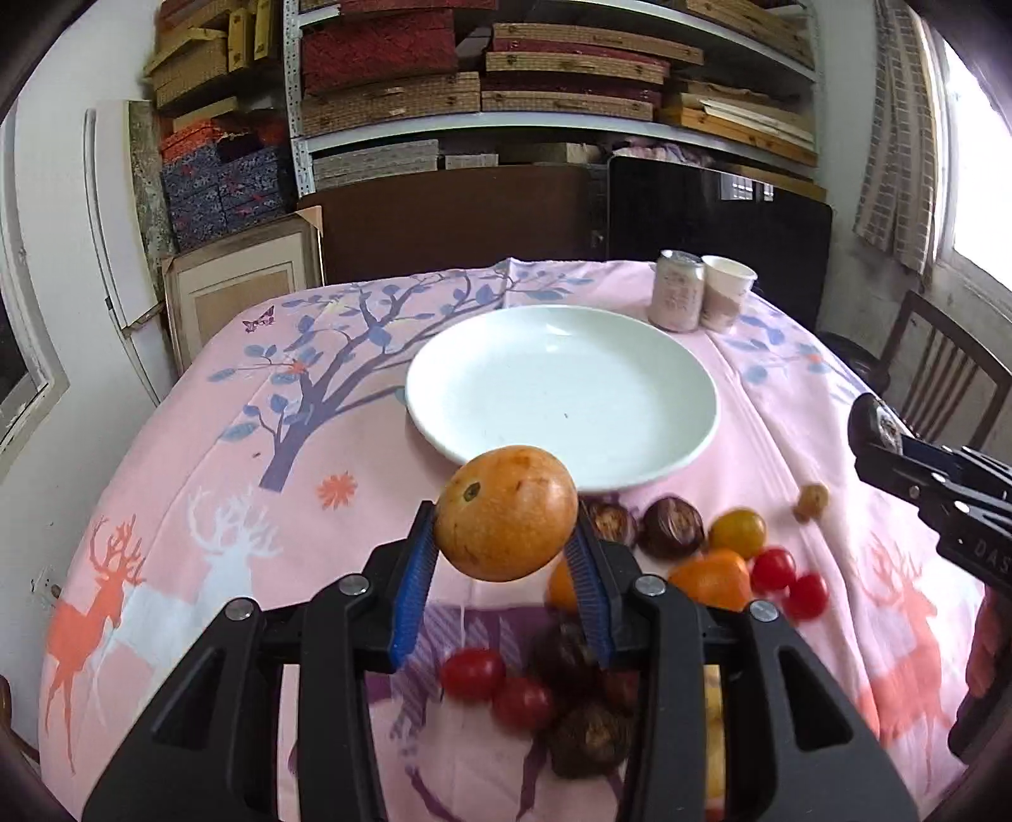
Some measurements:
[request] Starting at the middle of the photo, does the path to the small yellowish fruit located at column 811, row 501 head towards or away from the left border?
[reply] away from
[request] A person stands across from the camera looking straight at it. To that person, is the small yellowish fruit located at column 811, row 501 on the right or left side of the orange-yellow round fruit located at column 506, row 512?
[reply] left
[request] If a torch held at the camera lights two identical objects, which ends up lit more strongly, the small yellowish fruit located at column 811, row 501 or the orange-yellow round fruit located at column 506, row 512?
[reply] the orange-yellow round fruit
[request] Suppose both were swapped for identical balls at the same spots. Which ball would appear larger, the orange-yellow round fruit located at column 506, row 512 or the small yellowish fruit located at column 811, row 501?
[reply] the orange-yellow round fruit
